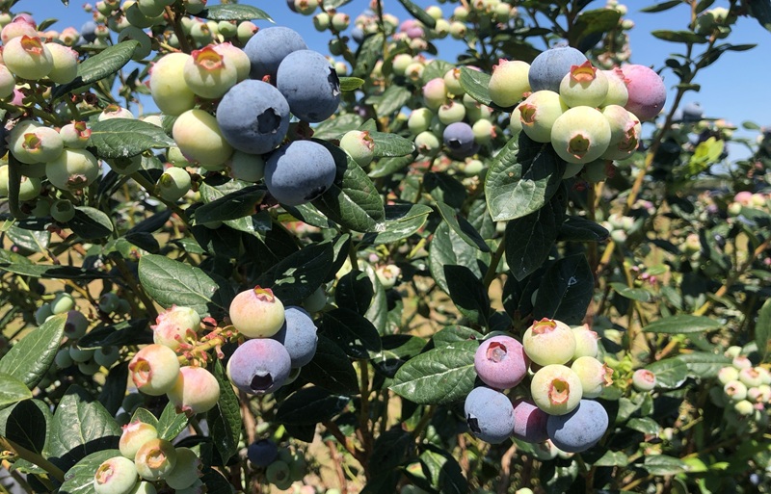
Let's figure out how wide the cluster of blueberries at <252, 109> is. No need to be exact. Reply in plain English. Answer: The cluster of blueberries at <252, 109> measures 0.05 m across.
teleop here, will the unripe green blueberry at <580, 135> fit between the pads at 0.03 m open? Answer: Yes.
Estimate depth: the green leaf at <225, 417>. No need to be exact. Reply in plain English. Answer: The distance between the camera and the green leaf at <225, 417> comes out to 0.19 m.
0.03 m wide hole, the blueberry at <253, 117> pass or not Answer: Yes.
